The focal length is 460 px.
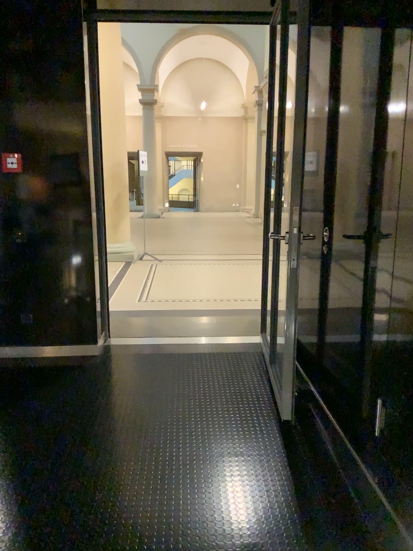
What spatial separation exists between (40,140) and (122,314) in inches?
77.3

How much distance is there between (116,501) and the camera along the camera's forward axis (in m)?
2.09

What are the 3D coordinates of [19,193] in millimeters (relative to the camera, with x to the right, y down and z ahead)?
(-1355, -551, 3326)

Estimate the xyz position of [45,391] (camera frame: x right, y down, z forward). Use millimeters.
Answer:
(-1059, 806, 3016)

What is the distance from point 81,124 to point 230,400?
2166mm

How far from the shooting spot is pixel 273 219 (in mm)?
3029

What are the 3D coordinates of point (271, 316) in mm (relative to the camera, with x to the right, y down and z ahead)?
(457, 328, 3197)

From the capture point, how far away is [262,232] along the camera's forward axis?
3.10 metres

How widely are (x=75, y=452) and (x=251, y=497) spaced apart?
96cm

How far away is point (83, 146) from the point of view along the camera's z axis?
10.8 feet

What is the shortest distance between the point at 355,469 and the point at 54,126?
9.43 feet

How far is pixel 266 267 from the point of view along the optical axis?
3.12 metres

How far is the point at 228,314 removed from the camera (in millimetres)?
4617

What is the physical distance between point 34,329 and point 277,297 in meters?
1.92

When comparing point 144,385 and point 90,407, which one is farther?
point 144,385

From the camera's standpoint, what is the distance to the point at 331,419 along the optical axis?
2.46 metres

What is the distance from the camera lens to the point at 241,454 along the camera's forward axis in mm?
2410

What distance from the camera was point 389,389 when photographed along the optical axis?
1.80 meters

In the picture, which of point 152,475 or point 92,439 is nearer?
point 152,475

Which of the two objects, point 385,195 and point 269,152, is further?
point 269,152

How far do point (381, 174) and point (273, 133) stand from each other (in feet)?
2.76

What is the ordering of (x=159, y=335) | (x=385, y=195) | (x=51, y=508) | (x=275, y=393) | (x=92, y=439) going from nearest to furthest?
1. (x=51, y=508)
2. (x=385, y=195)
3. (x=92, y=439)
4. (x=275, y=393)
5. (x=159, y=335)

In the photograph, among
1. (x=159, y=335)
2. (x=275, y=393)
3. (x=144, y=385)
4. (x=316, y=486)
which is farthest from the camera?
(x=159, y=335)
